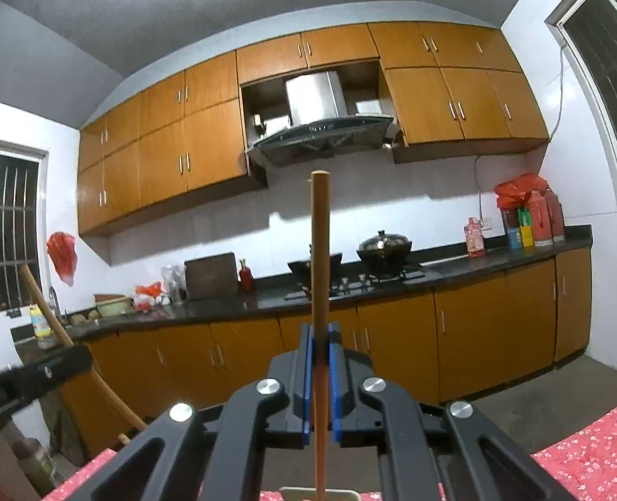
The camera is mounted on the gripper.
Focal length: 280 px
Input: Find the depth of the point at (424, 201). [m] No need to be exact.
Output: 1.8 m
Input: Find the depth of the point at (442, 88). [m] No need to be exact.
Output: 1.4 m
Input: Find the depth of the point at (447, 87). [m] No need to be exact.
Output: 1.4 m
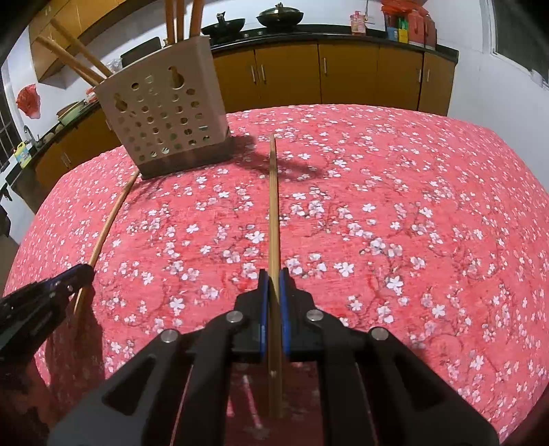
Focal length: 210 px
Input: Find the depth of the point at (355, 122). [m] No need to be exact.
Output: 0.3 m
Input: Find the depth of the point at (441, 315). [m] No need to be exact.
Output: 0.1 m
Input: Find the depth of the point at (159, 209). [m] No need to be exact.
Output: 0.2 m
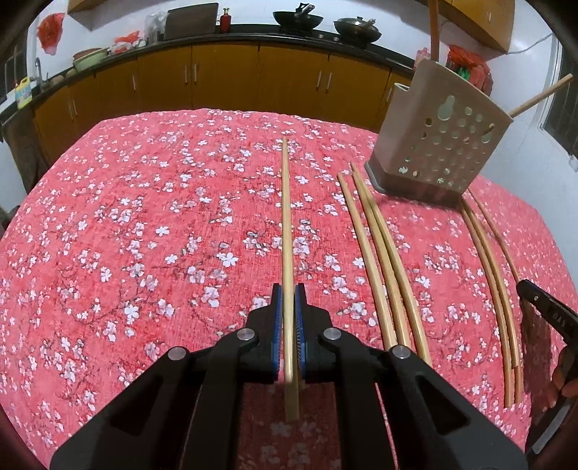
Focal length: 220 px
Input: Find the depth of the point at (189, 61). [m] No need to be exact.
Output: 0.9 m
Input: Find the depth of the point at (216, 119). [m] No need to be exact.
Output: 0.3 m
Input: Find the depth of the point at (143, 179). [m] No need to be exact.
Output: 0.2 m
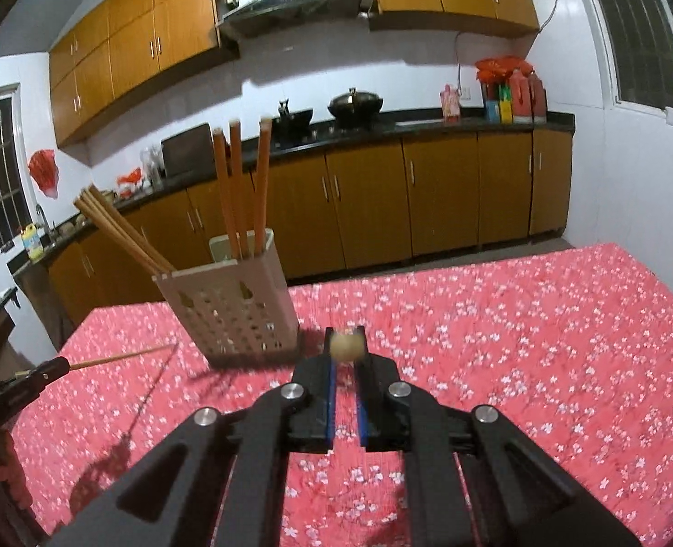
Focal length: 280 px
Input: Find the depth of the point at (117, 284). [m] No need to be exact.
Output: 1.5 m
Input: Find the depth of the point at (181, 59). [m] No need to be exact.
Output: 1.1 m
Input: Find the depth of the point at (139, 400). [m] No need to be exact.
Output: 0.3 m
